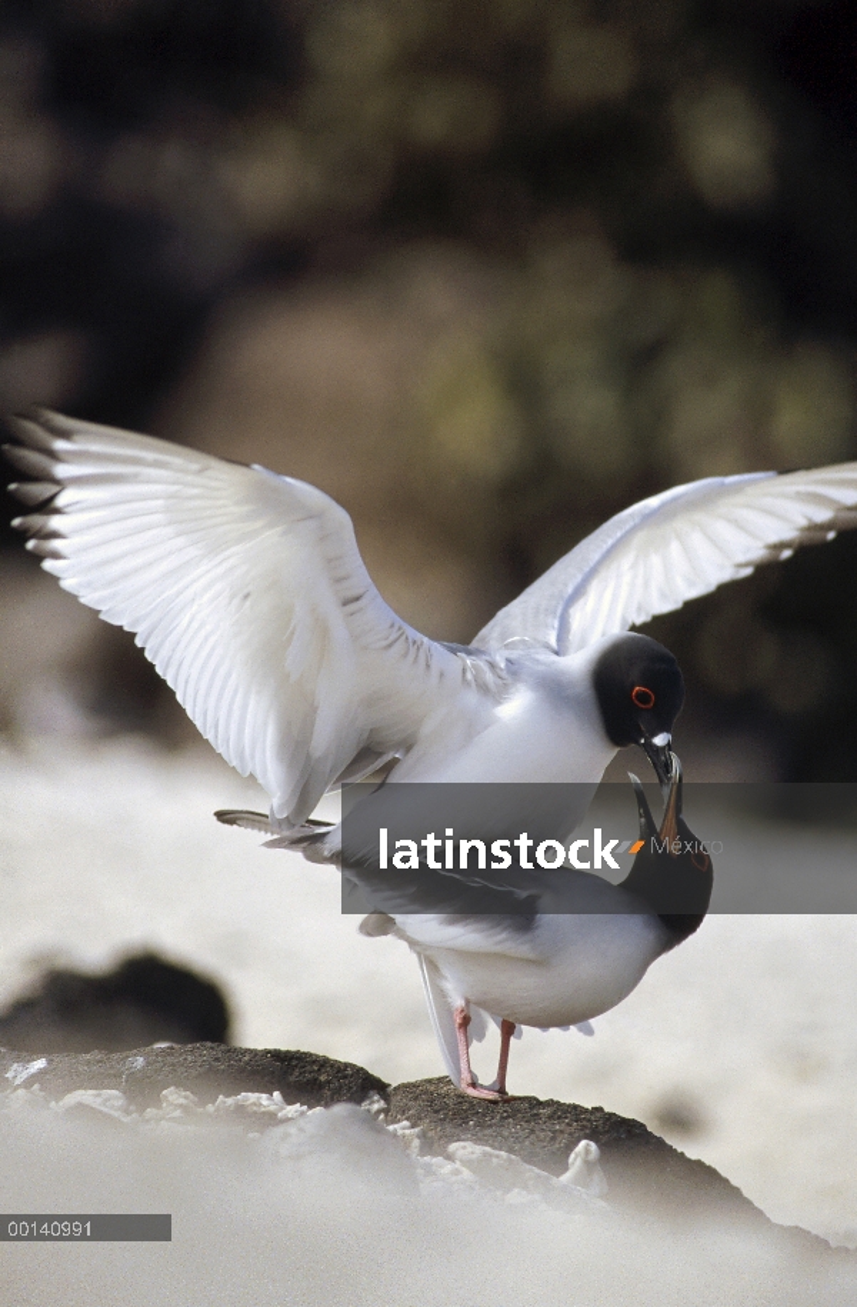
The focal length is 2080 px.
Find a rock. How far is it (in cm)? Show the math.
Pixel: (573, 1124)
Edges: (393, 1090), (826, 1244)
Apparent size = sqrt((826 - 393)**2 + (1244 - 1090)**2) = 460 px
Actual size ~ 31.0 cm
Distance from the camera = focal length * actual size / apparent size = 2080 * 31.0 / 460 = 140.2 cm
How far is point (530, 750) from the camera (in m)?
1.444
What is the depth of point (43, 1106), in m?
1.423
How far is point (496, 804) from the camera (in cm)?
145.5
